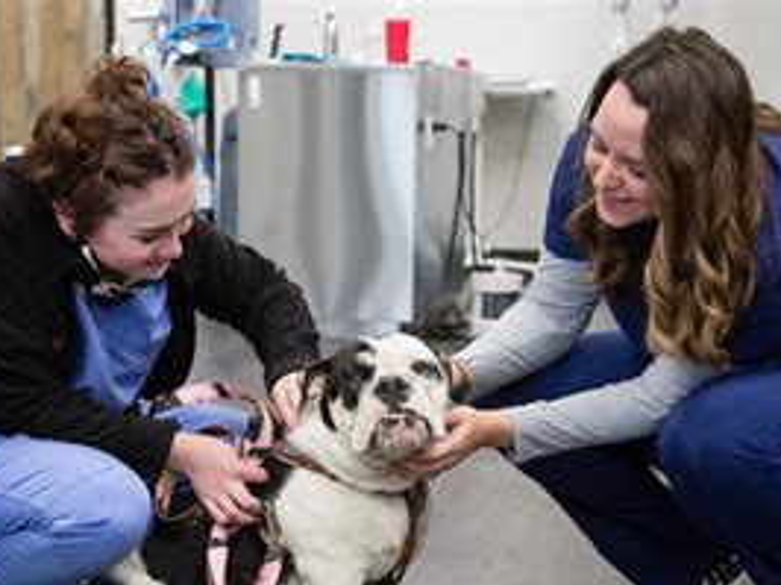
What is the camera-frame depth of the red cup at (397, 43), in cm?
500.8
